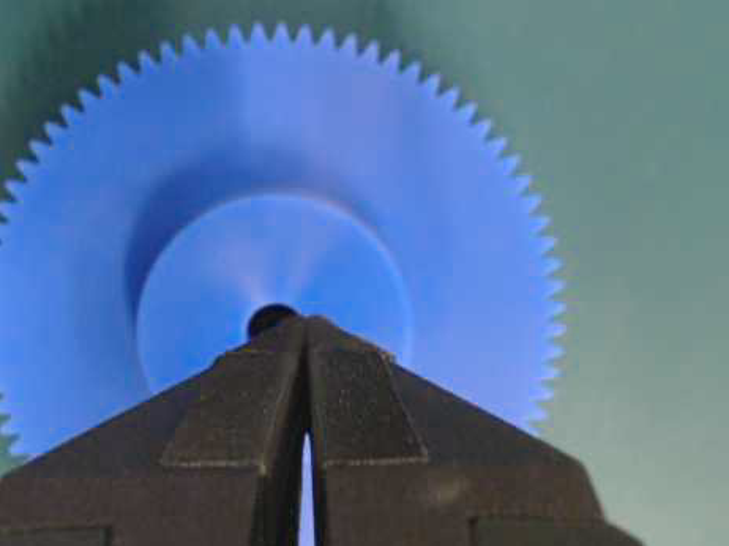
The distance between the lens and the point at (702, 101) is 23.7 cm.
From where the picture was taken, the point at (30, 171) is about 21.1 cm away.
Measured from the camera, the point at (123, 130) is 21.2 cm away.
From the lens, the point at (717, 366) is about 24.3 cm away.
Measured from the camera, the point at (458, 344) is 22.6 cm away.
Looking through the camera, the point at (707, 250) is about 24.0 cm away.
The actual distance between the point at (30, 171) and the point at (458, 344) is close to 10.0 cm.
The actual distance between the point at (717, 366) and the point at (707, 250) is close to 2.8 cm.
